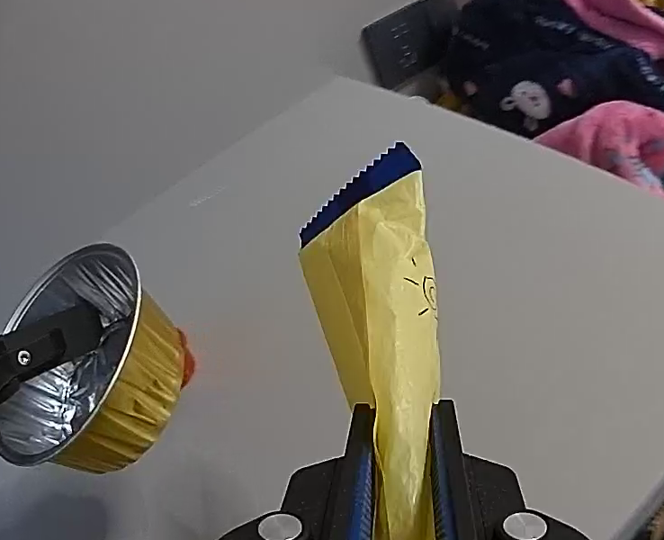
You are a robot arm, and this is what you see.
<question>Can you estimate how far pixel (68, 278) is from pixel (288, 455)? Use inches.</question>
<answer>5.9</answer>
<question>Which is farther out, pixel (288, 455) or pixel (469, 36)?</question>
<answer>pixel (469, 36)</answer>
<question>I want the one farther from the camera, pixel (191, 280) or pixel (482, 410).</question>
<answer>pixel (191, 280)</answer>
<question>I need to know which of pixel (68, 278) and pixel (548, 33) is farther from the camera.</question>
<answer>pixel (548, 33)</answer>
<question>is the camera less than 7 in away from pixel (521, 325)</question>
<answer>nope</answer>
